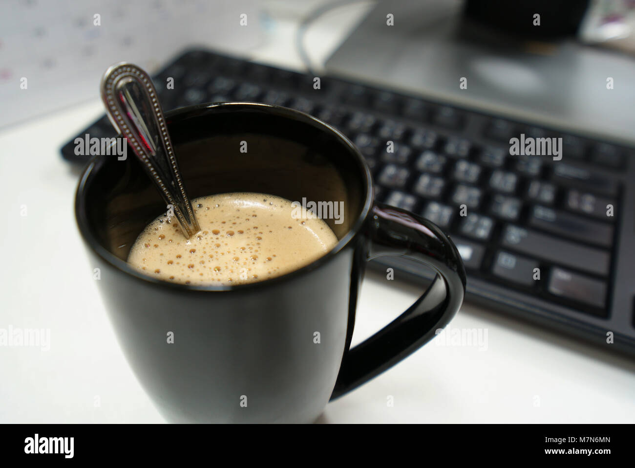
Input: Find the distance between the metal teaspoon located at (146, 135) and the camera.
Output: approximately 9.2 inches
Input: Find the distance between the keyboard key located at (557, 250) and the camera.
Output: approximately 12.7 inches
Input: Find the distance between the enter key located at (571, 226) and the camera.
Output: approximately 13.1 inches
